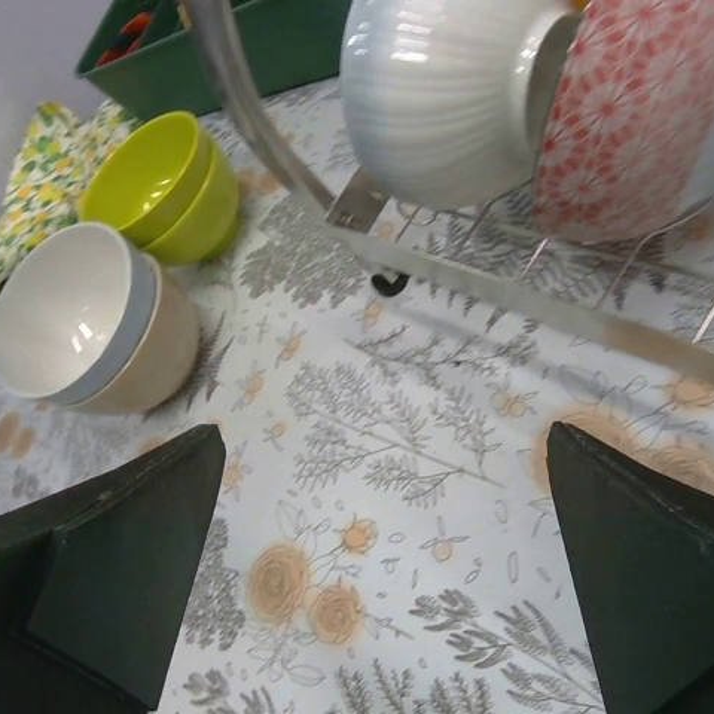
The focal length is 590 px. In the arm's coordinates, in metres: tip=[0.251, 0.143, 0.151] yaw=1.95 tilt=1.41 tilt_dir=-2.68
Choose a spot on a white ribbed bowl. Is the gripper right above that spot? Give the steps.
White ribbed bowl: at (455, 89)
Spot straight below the gripper: (534, 542)
Offset right in the picture ≈ 0.024 m (as if seen from straight overhead; perspective puts the point's pixel left of the landing spot)
Offset up in the picture ≈ 0.136 m
Picture right, in the arm's axes = (cos(yaw), sin(yaw)) = (cos(1.95), sin(1.95)) = (-0.370, 0.929)
Picture up, in the arm's axes = (-sin(yaw), cos(yaw)) = (-0.929, -0.370)
Move = offset right · picture right + offset up · picture up = 0.024 · (-0.370, 0.929) + 0.136 · (-0.929, -0.370) = (-0.135, -0.028) m
Goal = tip + move = (0.251, 0.143) + (-0.135, -0.028) = (0.116, 0.115) m
Distance to move = √((-0.135)² + (-0.028)²) = 0.138 m
Lined up (within 0.02 m)? 0.138 ≥ 0.02, so no
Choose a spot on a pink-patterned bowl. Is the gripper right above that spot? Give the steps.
Pink-patterned bowl: at (641, 112)
Spot straight below the gripper: (534, 542)
Offset right in the picture ≈ 0.079 m
Offset up in the picture ≈ 0.091 m
Picture right, in the arm's axes = (cos(yaw), sin(yaw)) = (cos(1.95), sin(1.95)) = (-0.370, 0.929)
Picture up, in the arm's axes = (-sin(yaw), cos(yaw)) = (-0.929, -0.370)
Move = offset right · picture right + offset up · picture up = 0.079 · (-0.370, 0.929) + 0.091 · (-0.929, -0.370) = (-0.114, 0.040) m
Goal = tip + move = (0.251, 0.143) + (-0.114, 0.040) = (0.137, 0.183) m
Distance to move = √((-0.114)² + 0.040²) = 0.121 m
Lined up (within 0.02 m)? 0.121 ≥ 0.02, so no
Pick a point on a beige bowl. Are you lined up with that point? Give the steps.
Beige bowl: at (158, 350)
Spot straight below the gripper: (534, 542)
Offset right in the picture ≈ -0.207 m
Offset up in the picture ≈ 0.129 m
Picture right, in the arm's axes = (cos(yaw), sin(yaw)) = (cos(1.95), sin(1.95)) = (-0.370, 0.929)
Picture up, in the arm's axes = (-sin(yaw), cos(yaw)) = (-0.929, -0.370)
Move = offset right · picture right + offset up · picture up = -0.207 · (-0.370, 0.929) + 0.129 · (-0.929, -0.370) = (-0.043, -0.240) m
Goal = tip + move = (0.251, 0.143) + (-0.043, -0.240) = (0.208, -0.097) m
Distance to move = √((-0.043)² + (-0.240)²) = 0.244 m
Lined up (within 0.02 m)? 0.244 ≥ 0.02, so no
